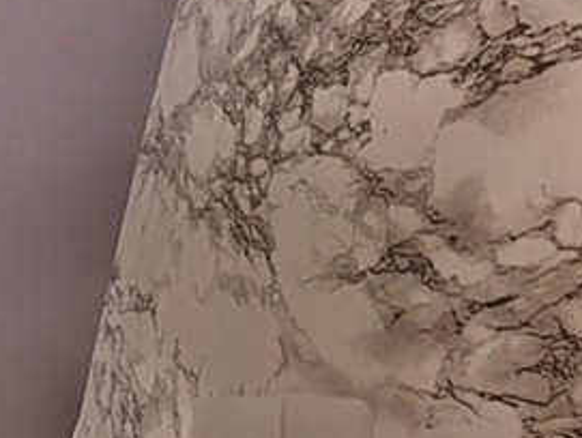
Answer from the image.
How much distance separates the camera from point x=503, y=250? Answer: 21.3 centimeters
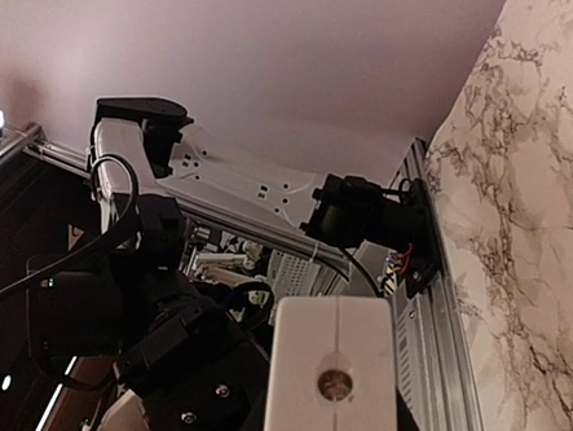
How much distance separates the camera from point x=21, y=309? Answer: 356.3 centimeters
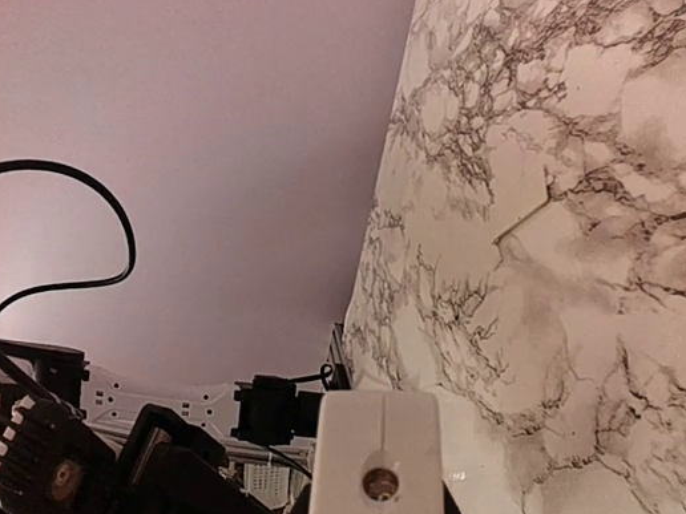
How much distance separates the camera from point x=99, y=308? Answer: 72.2 centimeters
